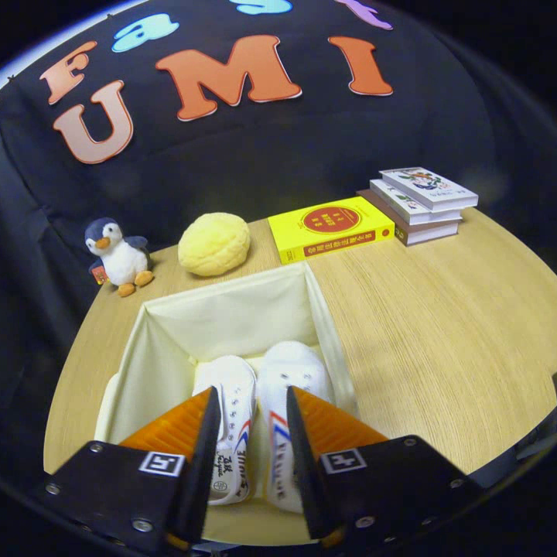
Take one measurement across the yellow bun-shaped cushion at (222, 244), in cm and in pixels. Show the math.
Real size ≈ 15.1 cm
Edge pixels: (179, 244), (249, 244)
Size in the image = 249 - 179 = 70 px
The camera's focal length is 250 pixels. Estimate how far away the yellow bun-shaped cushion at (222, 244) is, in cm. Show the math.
Depth = focal length * real size / size in the image = 250 * 15.1 / 70 = 53.9 cm
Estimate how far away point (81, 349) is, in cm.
47.9
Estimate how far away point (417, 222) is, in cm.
44.7
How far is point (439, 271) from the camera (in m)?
0.392
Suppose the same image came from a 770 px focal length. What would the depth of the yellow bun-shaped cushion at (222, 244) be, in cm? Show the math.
Depth = focal length * real size / size in the image = 770 * 15.1 / 70 = 166.1 cm
